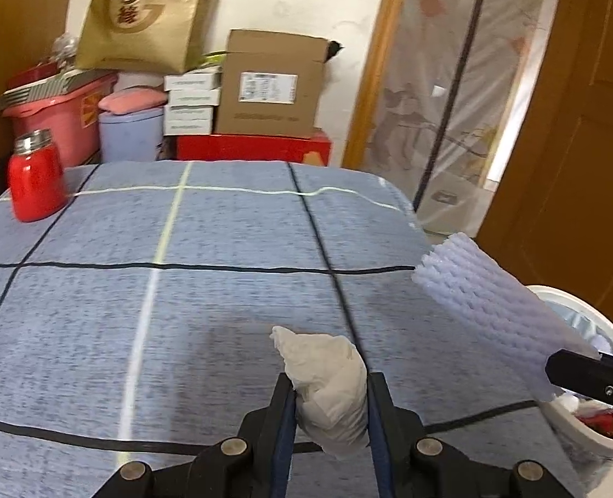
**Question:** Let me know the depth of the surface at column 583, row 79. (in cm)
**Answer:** 81.1 centimetres

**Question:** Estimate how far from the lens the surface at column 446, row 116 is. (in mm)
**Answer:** 1239 millimetres

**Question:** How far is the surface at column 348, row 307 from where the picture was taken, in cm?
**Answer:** 26.6 centimetres

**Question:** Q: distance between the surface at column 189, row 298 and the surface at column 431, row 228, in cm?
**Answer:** 148.9 centimetres

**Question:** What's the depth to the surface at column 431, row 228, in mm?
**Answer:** 1559 millimetres

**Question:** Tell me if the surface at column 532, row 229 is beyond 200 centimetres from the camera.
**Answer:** no

